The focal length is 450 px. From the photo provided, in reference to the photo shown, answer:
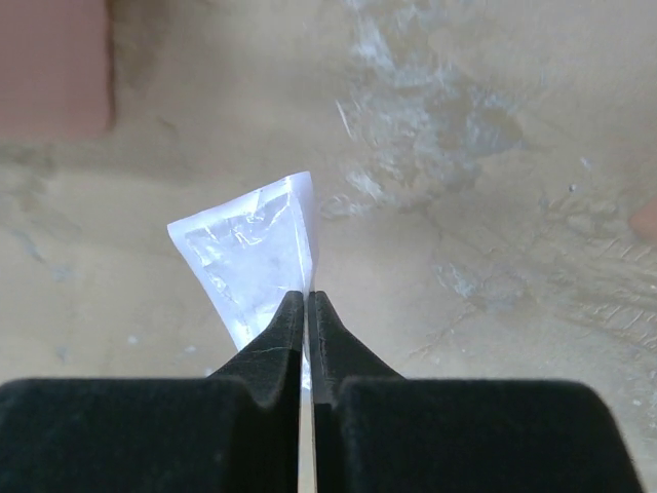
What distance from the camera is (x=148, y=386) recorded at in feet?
0.113

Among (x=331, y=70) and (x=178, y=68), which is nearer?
(x=331, y=70)

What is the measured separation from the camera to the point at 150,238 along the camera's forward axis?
0.313m

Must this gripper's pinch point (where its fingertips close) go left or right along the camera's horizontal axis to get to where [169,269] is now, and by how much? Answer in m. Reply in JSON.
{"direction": "left", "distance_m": 0.105}

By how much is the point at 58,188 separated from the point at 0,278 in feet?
0.382

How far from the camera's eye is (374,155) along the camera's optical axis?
24.9 cm

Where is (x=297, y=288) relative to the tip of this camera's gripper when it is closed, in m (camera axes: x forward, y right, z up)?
(-0.007, -0.003, 0.004)

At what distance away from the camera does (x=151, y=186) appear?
0.306m

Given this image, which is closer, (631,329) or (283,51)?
(631,329)

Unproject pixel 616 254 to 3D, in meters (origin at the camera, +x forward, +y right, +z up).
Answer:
(0.216, 0.137, -0.004)

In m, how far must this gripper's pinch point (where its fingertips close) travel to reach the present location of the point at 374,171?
0.122

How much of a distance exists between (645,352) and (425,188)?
0.132m

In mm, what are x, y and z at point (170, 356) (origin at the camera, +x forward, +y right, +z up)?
(322, -116, -81)

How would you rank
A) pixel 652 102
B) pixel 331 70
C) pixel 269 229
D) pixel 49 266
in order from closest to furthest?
pixel 269 229 → pixel 652 102 → pixel 331 70 → pixel 49 266

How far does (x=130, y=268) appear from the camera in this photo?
1.062 ft

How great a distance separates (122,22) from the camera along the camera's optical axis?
0.295 metres

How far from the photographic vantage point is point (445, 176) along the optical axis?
238mm

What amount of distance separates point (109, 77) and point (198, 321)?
17.9cm

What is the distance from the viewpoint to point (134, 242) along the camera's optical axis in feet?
1.047

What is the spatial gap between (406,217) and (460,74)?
0.077m

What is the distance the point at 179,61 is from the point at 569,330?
0.908 feet

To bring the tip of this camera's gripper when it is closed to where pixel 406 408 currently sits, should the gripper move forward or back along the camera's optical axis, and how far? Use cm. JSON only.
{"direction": "back", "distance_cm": 11.5}

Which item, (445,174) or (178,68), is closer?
(445,174)

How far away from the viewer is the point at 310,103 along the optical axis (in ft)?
0.845

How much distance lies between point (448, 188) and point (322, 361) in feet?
0.564

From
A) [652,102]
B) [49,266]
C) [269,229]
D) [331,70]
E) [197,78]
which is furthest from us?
[49,266]

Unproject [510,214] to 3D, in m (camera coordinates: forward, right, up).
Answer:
(0.229, 0.092, 0.016)
